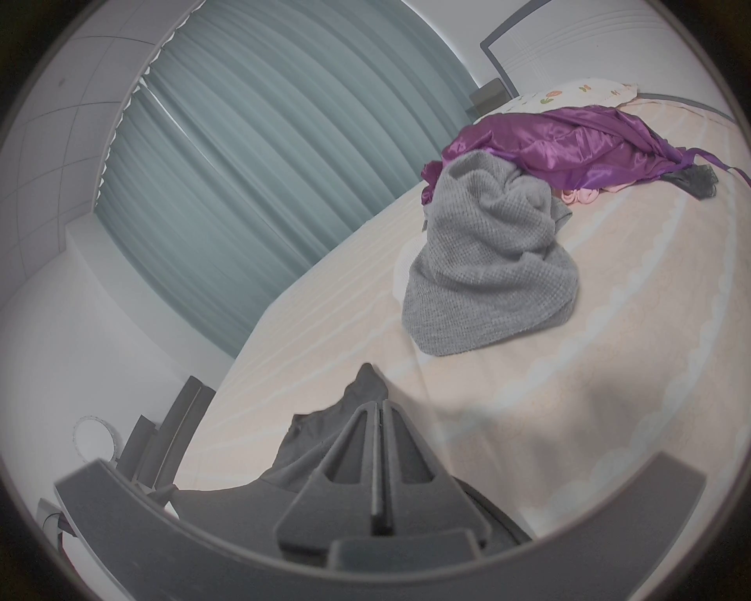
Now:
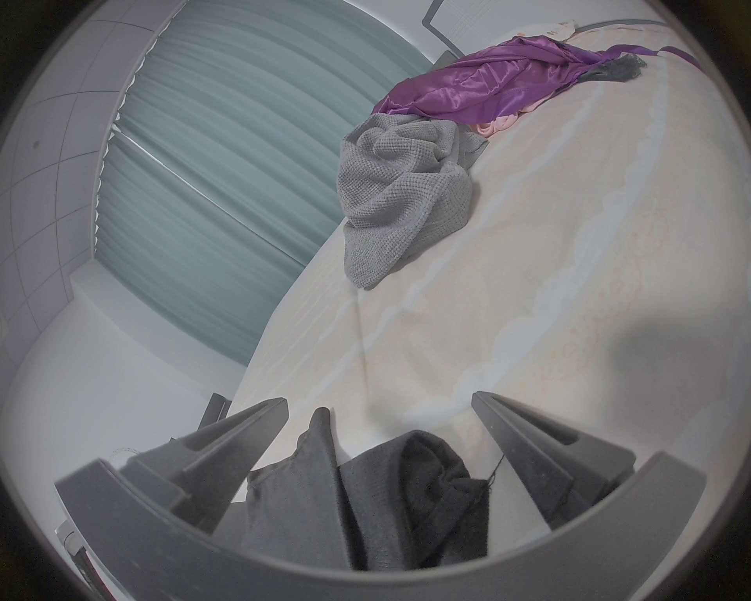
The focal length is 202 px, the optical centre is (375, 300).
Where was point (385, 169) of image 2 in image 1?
[500, 235]
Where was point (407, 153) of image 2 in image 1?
[531, 226]
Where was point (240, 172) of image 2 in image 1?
[261, 156]
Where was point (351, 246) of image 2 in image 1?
[424, 301]
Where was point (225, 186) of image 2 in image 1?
[243, 168]
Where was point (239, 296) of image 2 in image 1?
[235, 283]
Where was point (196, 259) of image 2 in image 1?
[198, 237]
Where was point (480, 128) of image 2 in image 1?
[564, 194]
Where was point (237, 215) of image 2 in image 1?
[249, 200]
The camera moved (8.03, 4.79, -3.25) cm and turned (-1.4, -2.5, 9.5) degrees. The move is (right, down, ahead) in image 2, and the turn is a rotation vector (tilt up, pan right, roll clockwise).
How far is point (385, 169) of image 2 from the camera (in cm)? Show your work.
Same point in image 1: (500, 235)
Lens distortion: too large to triangulate
Depth ≈ 15.9 cm
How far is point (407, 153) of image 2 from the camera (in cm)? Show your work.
Same point in image 1: (531, 226)
Lens distortion: too large to triangulate
Depth ≈ 14.5 cm
